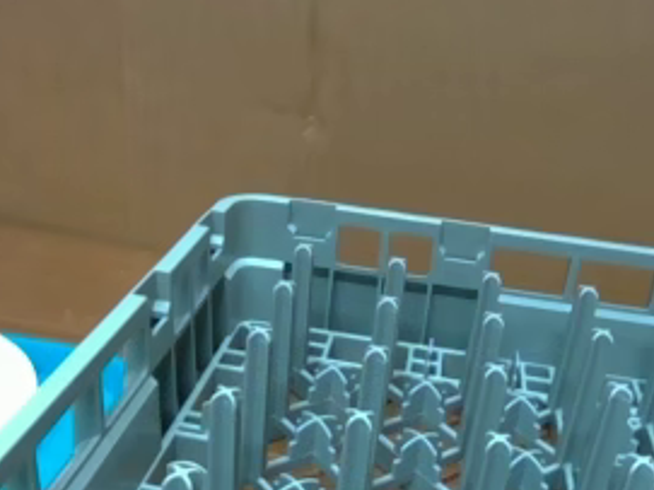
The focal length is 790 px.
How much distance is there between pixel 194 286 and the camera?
0.425 m

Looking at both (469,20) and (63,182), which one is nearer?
(469,20)

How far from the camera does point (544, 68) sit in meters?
0.541

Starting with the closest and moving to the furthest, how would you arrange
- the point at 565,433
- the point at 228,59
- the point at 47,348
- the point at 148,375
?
the point at 148,375 → the point at 565,433 → the point at 47,348 → the point at 228,59

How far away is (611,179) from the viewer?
55.2 centimetres

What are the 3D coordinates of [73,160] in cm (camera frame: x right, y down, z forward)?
(-20.5, -6.8, 64.9)

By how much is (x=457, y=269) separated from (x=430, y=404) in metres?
0.091

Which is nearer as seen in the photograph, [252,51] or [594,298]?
[594,298]

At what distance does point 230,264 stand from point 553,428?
0.214m

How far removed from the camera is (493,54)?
0.546m

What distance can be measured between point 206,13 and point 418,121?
172 millimetres

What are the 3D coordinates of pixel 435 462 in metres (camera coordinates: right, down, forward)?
(0.053, 0.105, 0.371)

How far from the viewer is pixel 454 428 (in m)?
0.438

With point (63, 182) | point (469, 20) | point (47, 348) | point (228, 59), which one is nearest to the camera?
point (47, 348)

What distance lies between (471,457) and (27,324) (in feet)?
1.043

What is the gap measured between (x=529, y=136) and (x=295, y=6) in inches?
7.40

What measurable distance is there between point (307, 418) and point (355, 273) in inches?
5.42

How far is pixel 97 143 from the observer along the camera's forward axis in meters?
0.639

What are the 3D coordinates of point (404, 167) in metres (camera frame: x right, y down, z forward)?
(0.057, -0.056, 0.585)

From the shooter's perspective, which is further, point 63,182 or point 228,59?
point 63,182

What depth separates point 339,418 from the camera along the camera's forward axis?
425 mm

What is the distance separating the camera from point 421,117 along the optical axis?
571 mm

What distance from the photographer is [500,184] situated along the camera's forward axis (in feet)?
1.876
